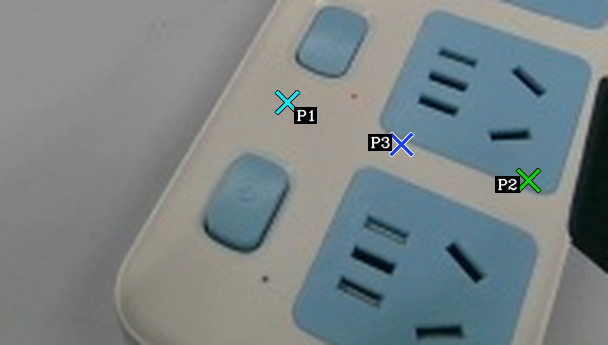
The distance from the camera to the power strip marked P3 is 14.4 centimeters.
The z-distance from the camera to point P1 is 14.7 centimeters.
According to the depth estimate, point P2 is 14.2 centimeters from the camera.
